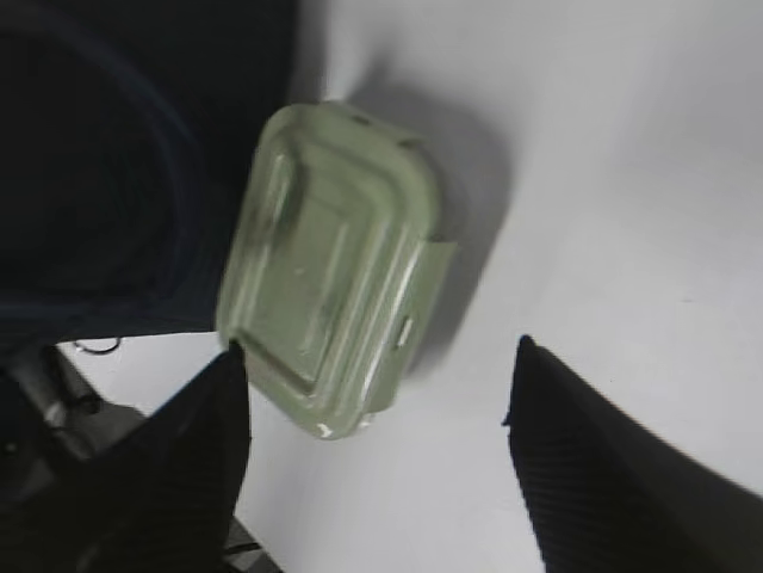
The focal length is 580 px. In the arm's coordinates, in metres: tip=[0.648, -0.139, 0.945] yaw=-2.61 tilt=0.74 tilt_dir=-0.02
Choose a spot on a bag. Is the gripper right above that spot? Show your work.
Bag: at (119, 155)
Going straight down, the gripper lands at: (601, 305)
Error right in the picture ≈ -0.162 m
Error up in the picture ≈ 0.062 m
Picture right, in the arm's axes = (cos(yaw), sin(yaw)) = (cos(-2.61), sin(-2.61)) = (-0.862, -0.507)
Picture up, in the arm's axes = (-sin(yaw), cos(yaw)) = (0.507, -0.862)
Move = error right × picture right + error up × picture up = -0.162 × (-0.862, -0.507) + 0.062 × (0.507, -0.862) = (0.171, 0.029) m
New position = tip + move = (0.648, -0.139) + (0.171, 0.029) = (0.819, -0.110) m
Distance to move = √(0.171² + 0.029²) = 0.173 m
Lined up (within 0.02 m)? 0.173 ≥ 0.02, so no
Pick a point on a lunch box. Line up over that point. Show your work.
Lunch box: at (328, 316)
Going straight down, the gripper lands at: (601, 305)
Error right in the picture ≈ -0.099 m
Error up in the picture ≈ -0.006 m
Picture right, in the arm's axes = (cos(yaw), sin(yaw)) = (cos(-2.61), sin(-2.61)) = (-0.862, -0.507)
Picture up, in the arm's axes = (-sin(yaw), cos(yaw)) = (0.507, -0.862)
Move = error right × picture right + error up × picture up = -0.099 × (-0.862, -0.507) + (-0.006) × (0.507, -0.862) = (0.082, 0.055) m
New position = tip + move = (0.648, -0.139) + (0.082, 0.055) = (0.730, -0.084) m
Distance to move = √(0.082² + 0.055²) = 0.099 m
Already lined up (within 0.02 m)? 0.099 ≥ 0.02, so no
